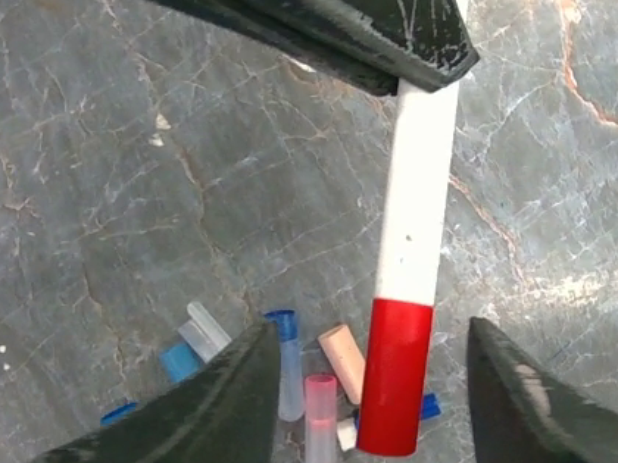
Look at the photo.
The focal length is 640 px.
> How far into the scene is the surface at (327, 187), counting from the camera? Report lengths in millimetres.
253
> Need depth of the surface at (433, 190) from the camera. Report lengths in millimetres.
127
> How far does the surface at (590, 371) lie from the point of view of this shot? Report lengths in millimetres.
248
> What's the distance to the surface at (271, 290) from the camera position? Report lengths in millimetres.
257
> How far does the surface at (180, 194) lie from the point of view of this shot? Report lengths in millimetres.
257
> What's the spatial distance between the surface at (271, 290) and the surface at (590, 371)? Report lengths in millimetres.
135
